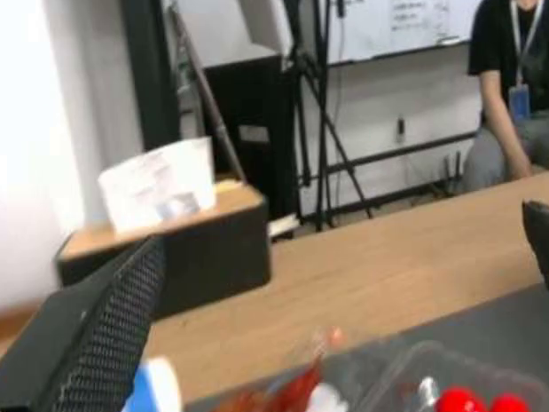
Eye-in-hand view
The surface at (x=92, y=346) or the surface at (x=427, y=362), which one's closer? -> surface at (x=92, y=346)
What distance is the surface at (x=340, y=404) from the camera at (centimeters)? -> 33.9
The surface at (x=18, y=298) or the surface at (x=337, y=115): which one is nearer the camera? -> surface at (x=18, y=298)
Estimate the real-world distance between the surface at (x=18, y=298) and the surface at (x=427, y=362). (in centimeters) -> 45.7
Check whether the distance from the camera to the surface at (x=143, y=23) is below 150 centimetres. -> yes
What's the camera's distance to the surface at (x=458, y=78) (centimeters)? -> 267.3
